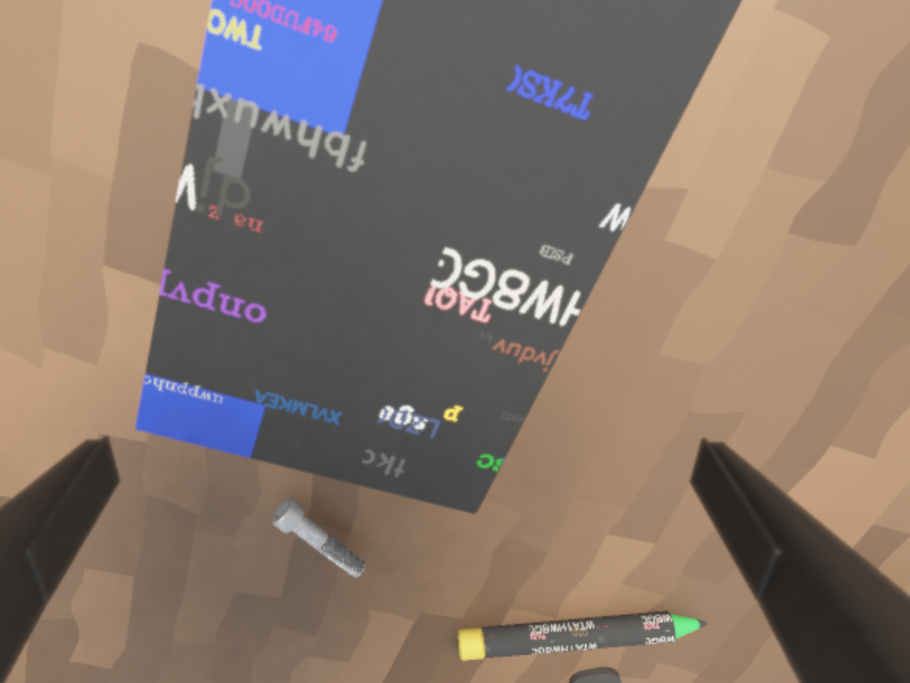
The along-axis distance from the fingertips to the book at (409, 203) works out to 0.096 meters.
Centering the claw on the bolt at (316, 535) means moving it 0.039 meters to the left and 0.127 meters down.
The marker at (574, 635) sits 0.291 meters from the camera.
To be in line with the marker at (574, 635), the fingertips should slide 0.073 meters to the right.
The off-center distance of point (672, 98) from the gripper centerline is 0.071 meters to the right.
